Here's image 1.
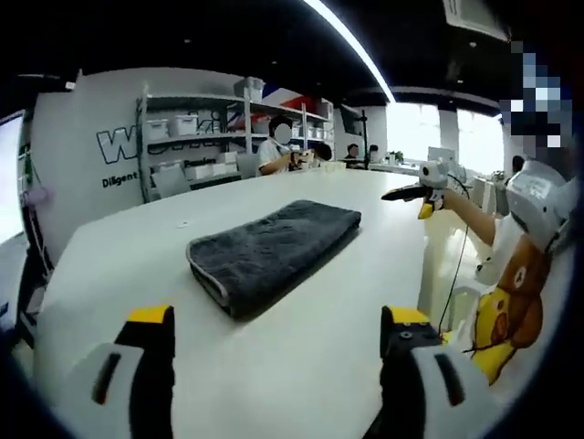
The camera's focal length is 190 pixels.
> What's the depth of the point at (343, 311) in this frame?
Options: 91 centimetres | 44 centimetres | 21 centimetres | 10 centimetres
21 centimetres
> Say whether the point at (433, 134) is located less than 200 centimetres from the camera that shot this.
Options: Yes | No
No
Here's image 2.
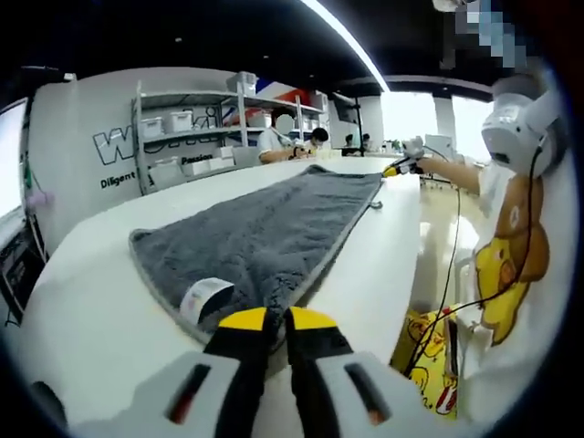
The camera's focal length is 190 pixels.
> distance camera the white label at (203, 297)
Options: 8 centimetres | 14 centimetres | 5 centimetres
14 centimetres
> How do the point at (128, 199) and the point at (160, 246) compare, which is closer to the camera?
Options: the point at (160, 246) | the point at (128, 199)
the point at (160, 246)
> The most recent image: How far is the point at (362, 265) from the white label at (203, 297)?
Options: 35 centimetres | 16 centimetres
16 centimetres
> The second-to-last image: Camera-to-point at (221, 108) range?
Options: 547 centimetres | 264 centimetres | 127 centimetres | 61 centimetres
264 centimetres
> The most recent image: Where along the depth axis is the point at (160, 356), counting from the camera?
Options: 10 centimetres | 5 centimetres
10 centimetres
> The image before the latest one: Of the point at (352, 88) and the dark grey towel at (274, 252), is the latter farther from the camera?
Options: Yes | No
No
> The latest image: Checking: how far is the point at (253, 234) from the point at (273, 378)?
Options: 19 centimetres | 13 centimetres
19 centimetres
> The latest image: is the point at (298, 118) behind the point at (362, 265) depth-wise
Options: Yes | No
Yes
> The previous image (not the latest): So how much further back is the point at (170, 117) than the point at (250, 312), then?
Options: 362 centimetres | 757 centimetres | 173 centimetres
173 centimetres
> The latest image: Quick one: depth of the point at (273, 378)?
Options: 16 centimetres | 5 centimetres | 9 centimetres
9 centimetres
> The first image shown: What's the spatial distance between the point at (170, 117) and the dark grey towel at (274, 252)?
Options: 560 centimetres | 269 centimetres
269 centimetres
